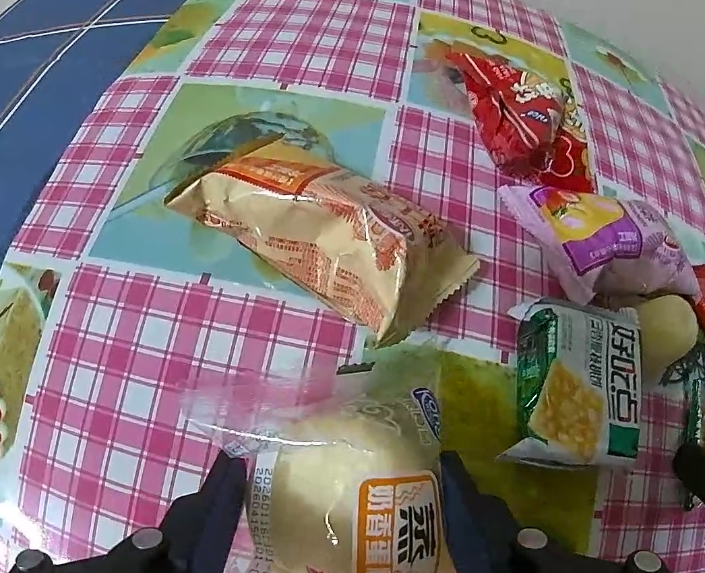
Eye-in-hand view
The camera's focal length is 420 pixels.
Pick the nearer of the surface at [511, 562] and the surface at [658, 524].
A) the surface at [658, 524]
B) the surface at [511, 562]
B
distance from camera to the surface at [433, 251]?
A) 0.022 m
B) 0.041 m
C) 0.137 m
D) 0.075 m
C
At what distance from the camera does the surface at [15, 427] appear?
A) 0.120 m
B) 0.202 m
A
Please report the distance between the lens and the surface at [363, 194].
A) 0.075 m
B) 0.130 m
B
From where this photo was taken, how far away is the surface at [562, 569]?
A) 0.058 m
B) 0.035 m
A
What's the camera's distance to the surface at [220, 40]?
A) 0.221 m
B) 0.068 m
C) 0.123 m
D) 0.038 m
A
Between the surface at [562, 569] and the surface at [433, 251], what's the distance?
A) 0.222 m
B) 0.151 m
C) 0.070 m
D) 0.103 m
D
